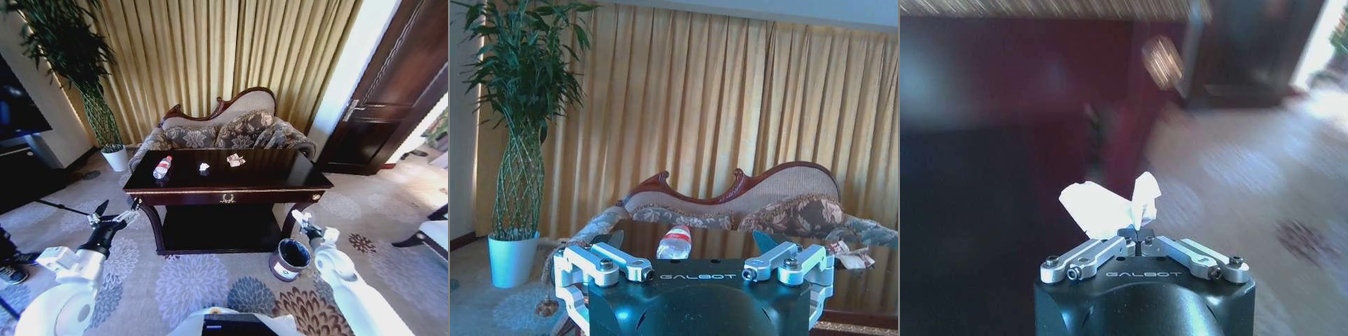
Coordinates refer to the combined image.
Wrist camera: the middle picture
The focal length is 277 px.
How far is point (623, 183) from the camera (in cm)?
267.8
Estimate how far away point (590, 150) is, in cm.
264.9
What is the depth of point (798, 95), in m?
2.649
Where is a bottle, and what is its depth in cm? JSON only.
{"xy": [674, 243], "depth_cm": 59.9}
